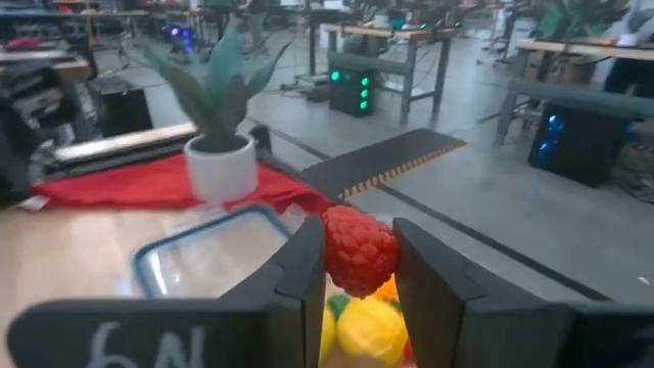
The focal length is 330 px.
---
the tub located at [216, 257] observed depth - 0.37 meters
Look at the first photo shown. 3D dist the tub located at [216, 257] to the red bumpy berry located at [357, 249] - 0.32 meters
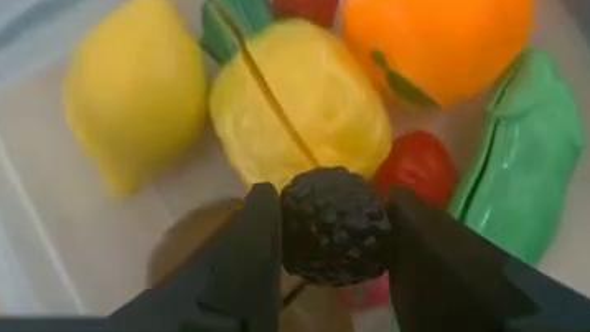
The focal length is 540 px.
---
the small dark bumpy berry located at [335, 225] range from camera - 0.10 meters
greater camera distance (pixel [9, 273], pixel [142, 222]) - Pixel [142, 222]
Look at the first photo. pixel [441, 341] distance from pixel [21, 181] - 0.61 meters
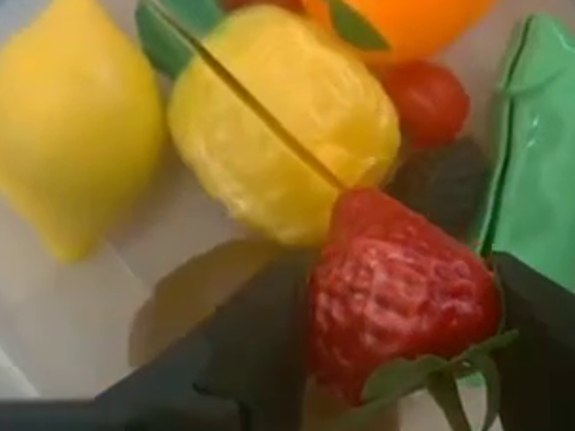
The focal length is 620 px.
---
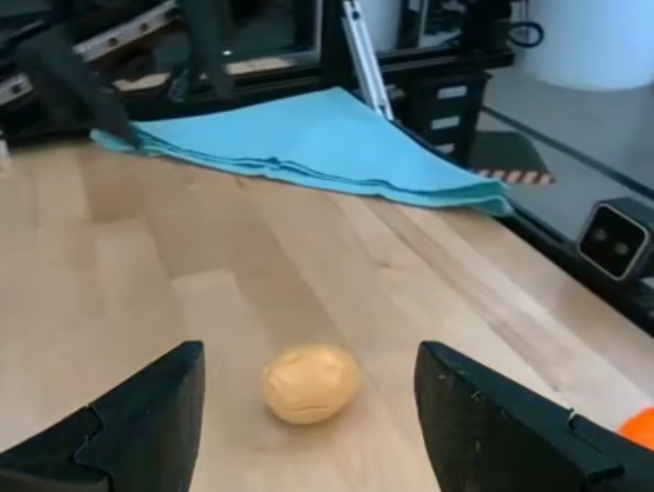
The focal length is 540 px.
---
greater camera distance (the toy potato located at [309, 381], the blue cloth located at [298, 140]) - The blue cloth
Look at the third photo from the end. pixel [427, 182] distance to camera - 0.16 meters
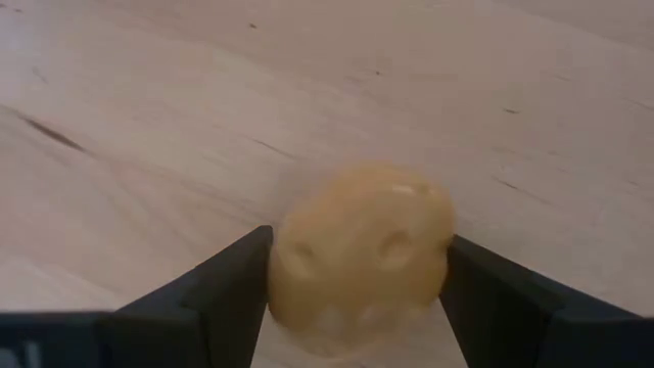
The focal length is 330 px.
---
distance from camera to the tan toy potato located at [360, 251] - 0.08 meters
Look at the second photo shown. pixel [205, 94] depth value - 0.16 meters
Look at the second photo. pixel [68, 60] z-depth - 0.19 meters
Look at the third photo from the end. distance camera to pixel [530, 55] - 0.15 meters
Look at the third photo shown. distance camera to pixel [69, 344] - 0.17 meters
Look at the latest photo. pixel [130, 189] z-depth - 0.12 meters
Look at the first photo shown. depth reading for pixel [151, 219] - 0.44 meters
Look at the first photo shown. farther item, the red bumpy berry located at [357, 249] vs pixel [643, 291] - Pixel [643, 291]
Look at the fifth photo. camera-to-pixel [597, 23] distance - 0.11 meters
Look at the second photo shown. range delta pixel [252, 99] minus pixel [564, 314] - 0.08 meters
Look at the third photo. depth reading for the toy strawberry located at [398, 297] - 0.09 meters
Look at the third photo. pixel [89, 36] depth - 0.14 meters
